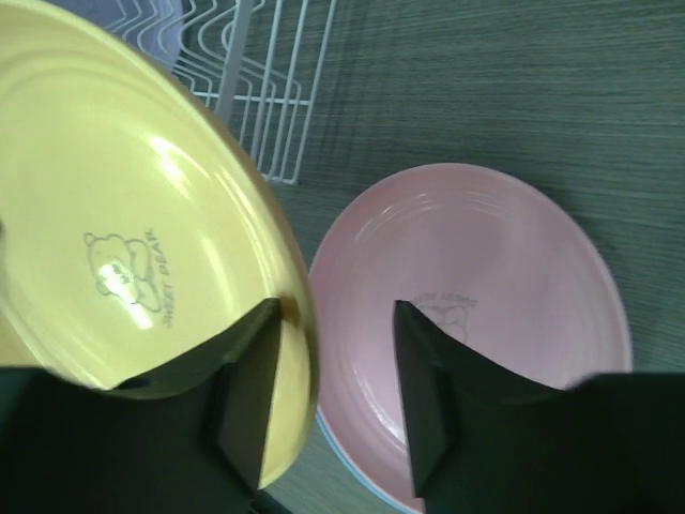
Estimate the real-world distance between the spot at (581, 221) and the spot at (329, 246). Roughly 15.4 cm.
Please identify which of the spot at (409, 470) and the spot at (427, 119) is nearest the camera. The spot at (409, 470).
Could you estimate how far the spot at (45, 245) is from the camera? Roughly 18.5 cm.
